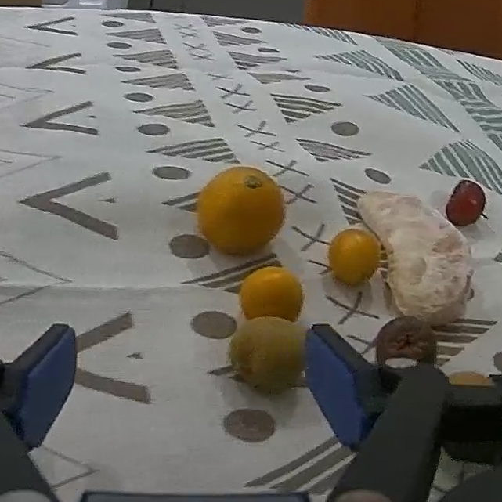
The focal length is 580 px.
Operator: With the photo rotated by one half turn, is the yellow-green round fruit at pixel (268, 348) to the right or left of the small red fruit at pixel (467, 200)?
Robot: right
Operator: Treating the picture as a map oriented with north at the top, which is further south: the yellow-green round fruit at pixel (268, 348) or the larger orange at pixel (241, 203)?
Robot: the yellow-green round fruit
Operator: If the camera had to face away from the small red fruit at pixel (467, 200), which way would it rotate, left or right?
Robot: left
